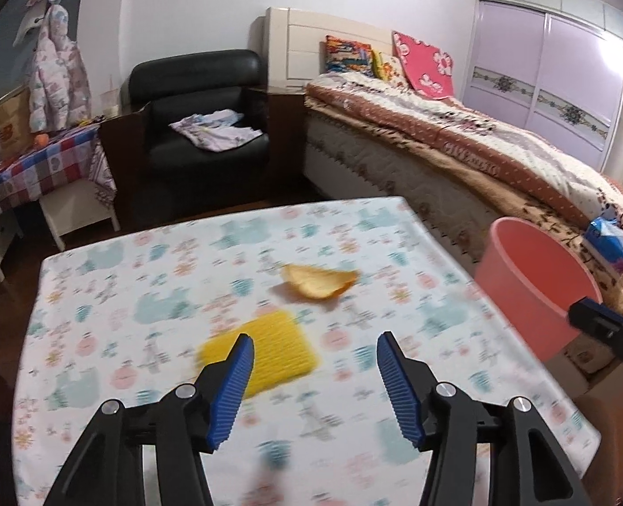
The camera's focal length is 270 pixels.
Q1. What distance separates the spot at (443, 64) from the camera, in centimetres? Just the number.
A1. 190.0

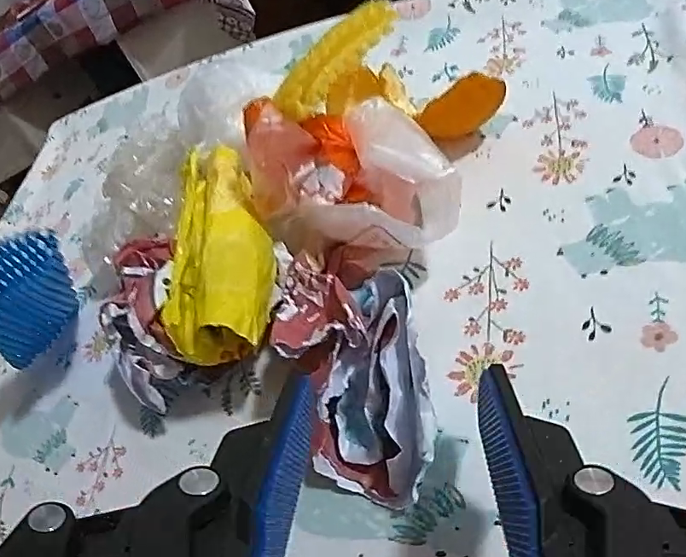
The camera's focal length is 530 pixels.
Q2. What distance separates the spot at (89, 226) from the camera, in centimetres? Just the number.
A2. 30.8

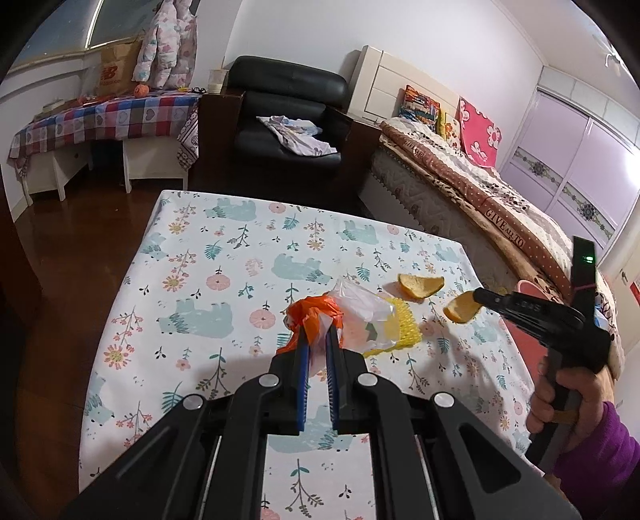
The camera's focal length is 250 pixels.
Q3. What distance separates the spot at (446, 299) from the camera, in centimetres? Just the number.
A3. 31.3

